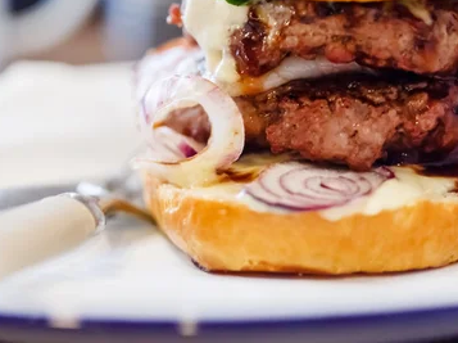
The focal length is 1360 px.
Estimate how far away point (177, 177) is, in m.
0.384
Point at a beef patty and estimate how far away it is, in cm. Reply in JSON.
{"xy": [381, 116], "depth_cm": 37.0}
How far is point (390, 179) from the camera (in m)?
0.366
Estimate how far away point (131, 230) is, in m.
0.403
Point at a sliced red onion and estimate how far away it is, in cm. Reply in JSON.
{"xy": [313, 185], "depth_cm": 36.5}
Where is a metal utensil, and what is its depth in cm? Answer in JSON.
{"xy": [13, 230], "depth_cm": 34.0}
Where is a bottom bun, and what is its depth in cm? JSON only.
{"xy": [348, 234], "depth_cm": 35.8}
